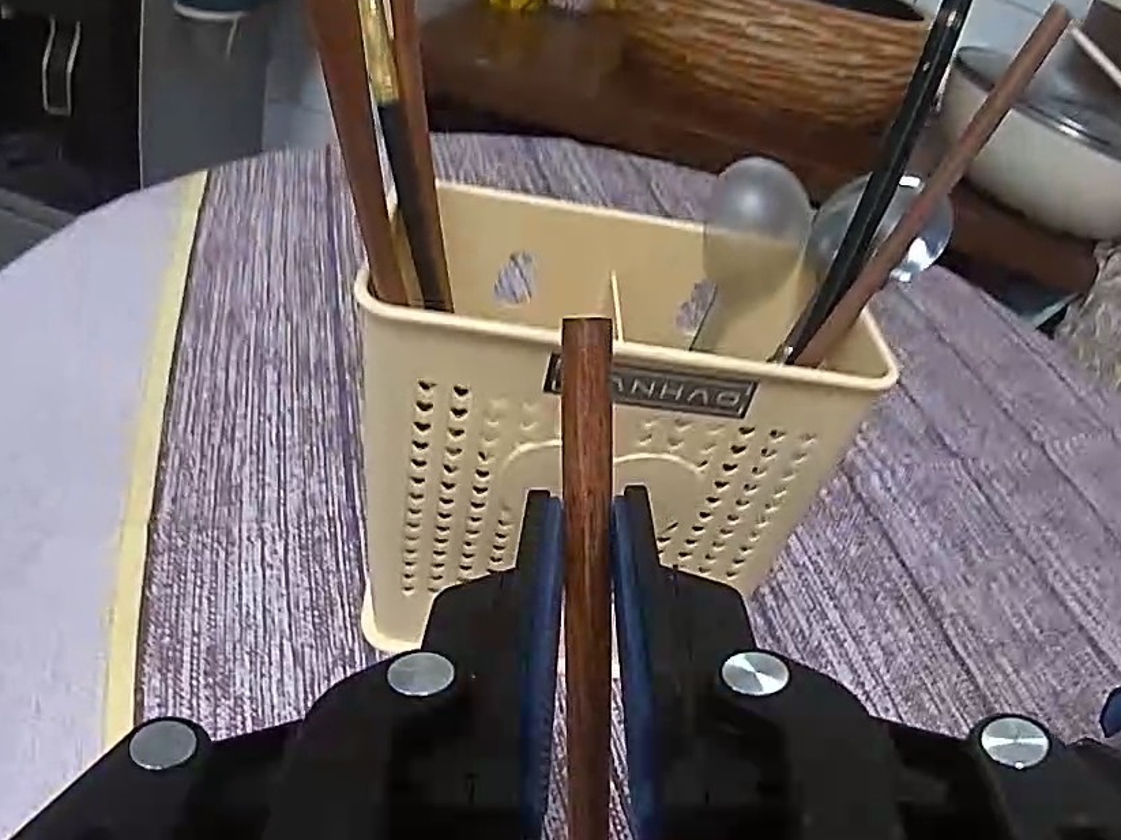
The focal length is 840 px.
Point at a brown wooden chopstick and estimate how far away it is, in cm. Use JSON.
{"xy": [589, 434], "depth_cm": 12.4}
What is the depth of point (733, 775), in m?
0.069
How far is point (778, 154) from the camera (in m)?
0.779
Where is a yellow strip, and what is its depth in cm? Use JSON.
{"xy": [120, 686], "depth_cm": 23.1}
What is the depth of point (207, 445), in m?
0.335
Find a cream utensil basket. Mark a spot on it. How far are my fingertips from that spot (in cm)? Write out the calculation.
Where the fingertips would meet: pixel (586, 518), depth ≈ 13.1 cm
Cream utensil basket: pixel (733, 447), depth ≈ 21.9 cm
Ahead = object depth - fingertip depth = 21.9 - 13.1 = 8.8 cm
Right of the fingertips ≈ 3.9 cm
Down from the fingertips ≈ 0.4 cm
Total distance = √(ahead² + right² + down²) = √(8.8² + 3.9² + 0.4²) = 9.6 cm
